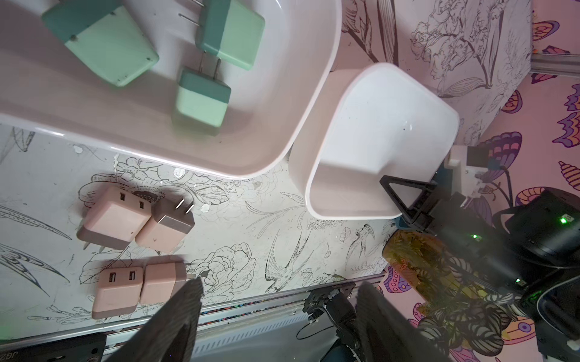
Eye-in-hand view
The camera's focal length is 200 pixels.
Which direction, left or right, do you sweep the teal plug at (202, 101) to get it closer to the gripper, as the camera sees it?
Right
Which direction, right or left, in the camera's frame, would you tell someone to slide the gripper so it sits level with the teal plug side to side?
Left
